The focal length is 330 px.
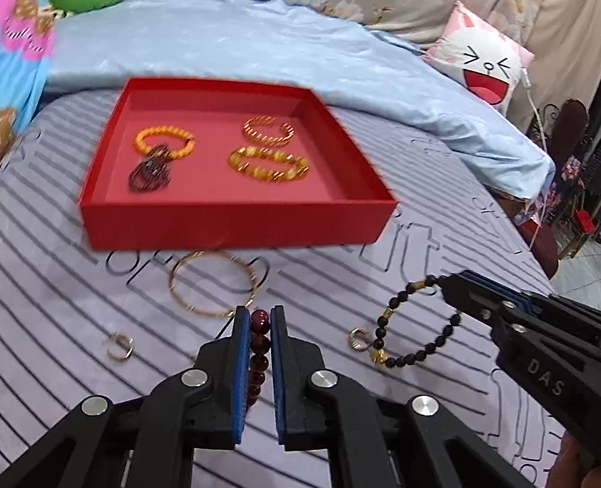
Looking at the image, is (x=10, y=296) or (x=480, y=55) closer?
(x=10, y=296)

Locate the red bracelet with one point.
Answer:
(259, 353)

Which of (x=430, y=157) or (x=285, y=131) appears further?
(x=430, y=157)

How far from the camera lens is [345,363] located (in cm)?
21.1

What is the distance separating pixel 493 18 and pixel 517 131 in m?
0.569

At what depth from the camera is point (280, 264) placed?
0.252m

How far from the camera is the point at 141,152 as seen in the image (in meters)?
0.296

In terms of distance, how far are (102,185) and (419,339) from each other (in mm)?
284

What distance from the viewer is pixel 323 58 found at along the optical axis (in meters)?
0.607

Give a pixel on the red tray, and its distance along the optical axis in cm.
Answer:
(238, 220), 22.2 cm

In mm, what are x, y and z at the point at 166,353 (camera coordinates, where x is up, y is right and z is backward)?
(-68, -81, -180)

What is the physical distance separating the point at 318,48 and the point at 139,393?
74.8 cm

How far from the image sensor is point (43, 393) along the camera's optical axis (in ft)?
0.433

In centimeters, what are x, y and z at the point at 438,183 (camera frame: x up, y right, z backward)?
(8.1, 19.3, -41.7)

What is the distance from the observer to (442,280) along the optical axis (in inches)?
7.24

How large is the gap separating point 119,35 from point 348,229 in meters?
0.571

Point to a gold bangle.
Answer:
[214,284]

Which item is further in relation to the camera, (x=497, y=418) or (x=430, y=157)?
(x=430, y=157)

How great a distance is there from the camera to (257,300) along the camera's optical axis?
0.738 feet

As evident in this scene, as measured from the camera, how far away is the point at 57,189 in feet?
0.766
